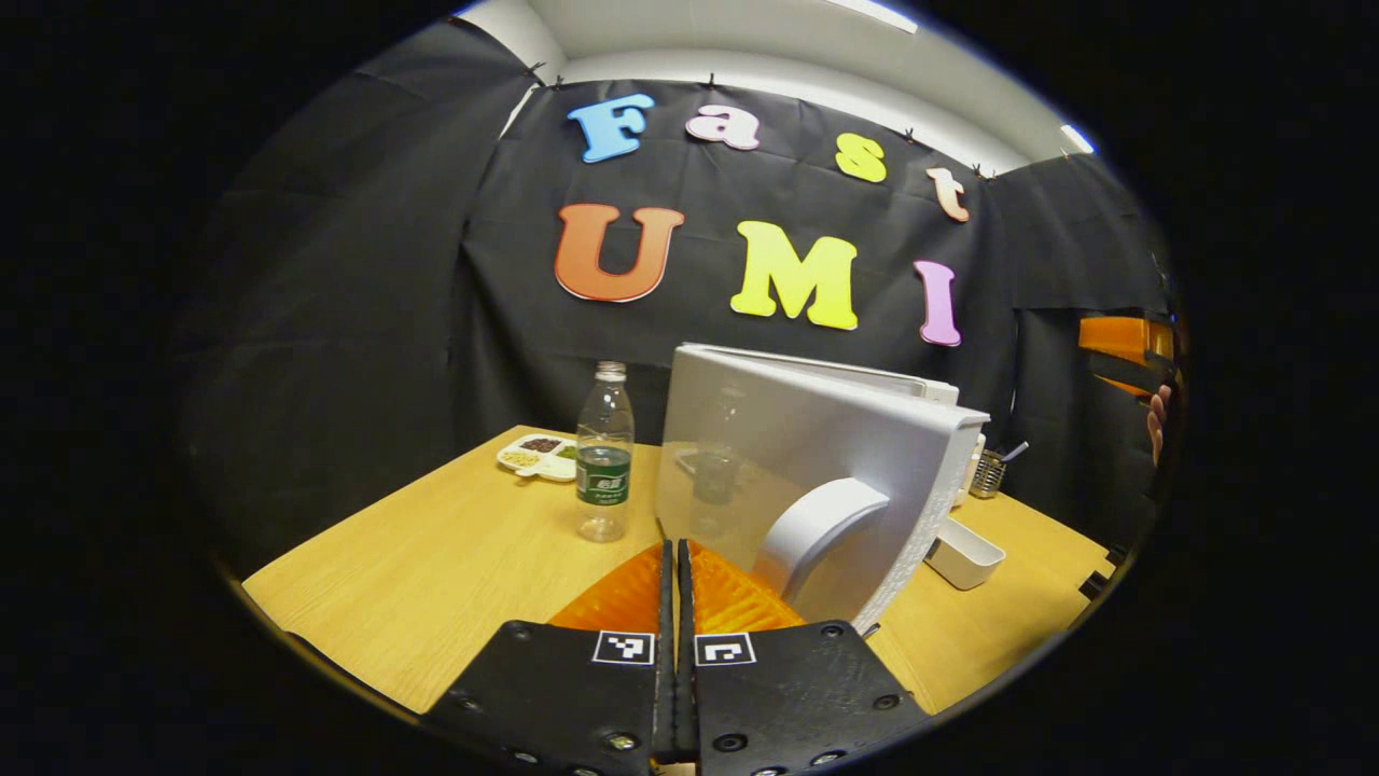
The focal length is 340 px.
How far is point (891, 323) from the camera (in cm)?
77.0
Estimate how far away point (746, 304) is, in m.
0.761
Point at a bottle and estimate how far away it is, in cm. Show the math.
Location: (606, 416)
Opposite edges: (577, 449), (632, 453)
Apparent size = √((632 − 577)² + (453 − 449)²) = 55 px
True size ≈ 5.4 cm
Depth = focal length × true size ÷ apparent size = 340 × 5.4 ÷ 55 = 33.4 cm
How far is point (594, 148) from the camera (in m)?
0.667
